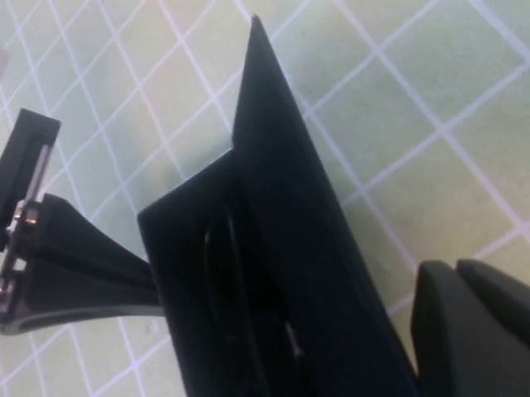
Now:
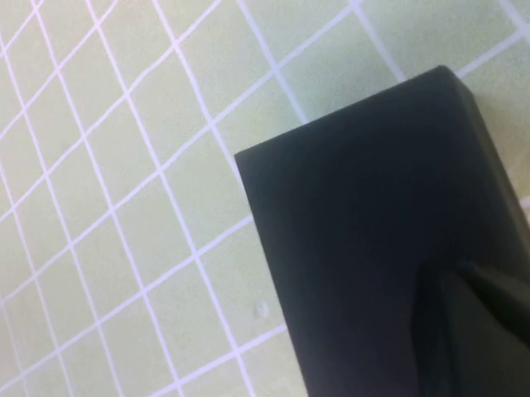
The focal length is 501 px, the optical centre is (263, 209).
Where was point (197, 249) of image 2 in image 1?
hidden
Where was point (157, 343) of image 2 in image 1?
[78, 365]
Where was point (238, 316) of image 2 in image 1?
[136, 335]
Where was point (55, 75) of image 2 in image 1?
hidden
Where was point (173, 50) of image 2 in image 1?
[101, 134]
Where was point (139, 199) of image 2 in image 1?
hidden
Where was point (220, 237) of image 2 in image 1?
hidden
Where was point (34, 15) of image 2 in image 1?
[5, 111]
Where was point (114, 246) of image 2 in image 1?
hidden
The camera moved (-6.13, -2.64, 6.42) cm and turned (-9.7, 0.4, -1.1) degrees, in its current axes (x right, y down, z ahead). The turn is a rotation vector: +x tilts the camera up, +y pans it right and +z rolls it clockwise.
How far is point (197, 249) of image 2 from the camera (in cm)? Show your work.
In image 1: hidden, so can't triangulate
Depth ≈ 23.2 cm
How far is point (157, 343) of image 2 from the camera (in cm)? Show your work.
In image 1: (78, 365)
Lens distortion: small
With the camera's turn undone = (78, 365) rotated by (9.7, -0.4, 1.1) degrees = (79, 273)
Shift in x = 79 - 157 = -78 px
Pixels from centre = 79 - 263 = -184 px
Depth = (focal length * move right - pixels from centre * move ahead) / shift = (501 * (-6.13) - (-184) * 6.42) / (-78) = (-3071.13 - (-1181.28)) / (-78) = -1889.85 / (-78) = 24.2 cm
